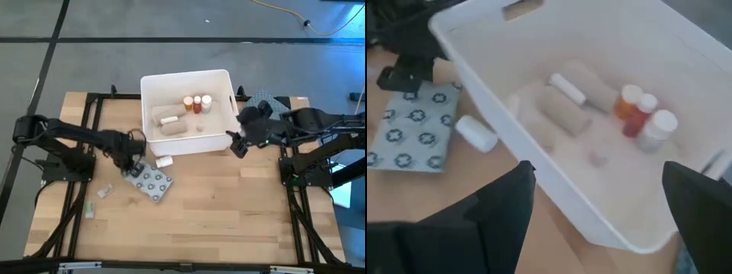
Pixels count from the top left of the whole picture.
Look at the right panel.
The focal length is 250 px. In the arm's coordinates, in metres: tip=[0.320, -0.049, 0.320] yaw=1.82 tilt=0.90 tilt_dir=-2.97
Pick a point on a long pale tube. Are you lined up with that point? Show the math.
Long pale tube: at (567, 88)
Where the gripper would land, going straight down: (561, 253)
Offset right in the picture ~ 0.001 m
Offset up in the picture ~ 0.295 m
Picture right, in the arm's axes = (cos(yaw), sin(yaw)) = (cos(1.82), sin(1.82)) = (-0.247, 0.969)
Picture up, in the arm's axes = (-sin(yaw), cos(yaw)) = (-0.969, -0.247)
Move = offset right * picture right + offset up * picture up = 0.001 * (-0.247, 0.969) + 0.295 * (-0.969, -0.247) = (-0.286, -0.072) m
Target = tip + move = (0.320, -0.049) + (-0.286, -0.072) = (0.034, -0.121) m
Length of the move = sqrt((-0.286)**2 + (-0.072)**2) = 0.295 m
Lined up (within 0.02 m)? 0.295 >= 0.02, so no
